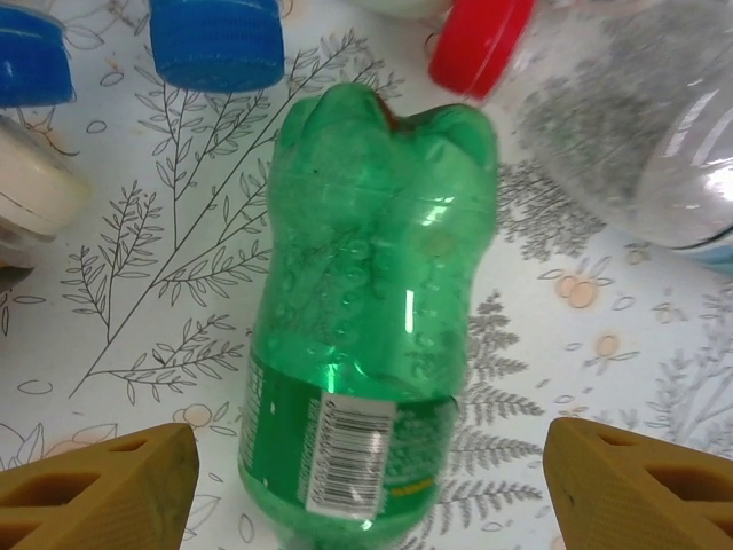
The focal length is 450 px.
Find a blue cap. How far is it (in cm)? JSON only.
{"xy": [215, 39], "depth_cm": 10.3}
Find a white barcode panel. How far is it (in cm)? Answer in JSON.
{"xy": [349, 453], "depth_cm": 10.4}
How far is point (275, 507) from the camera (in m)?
0.11
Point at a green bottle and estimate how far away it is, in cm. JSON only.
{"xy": [367, 298], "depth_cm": 10.4}
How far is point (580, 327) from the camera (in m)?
0.17
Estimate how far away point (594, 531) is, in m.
0.07
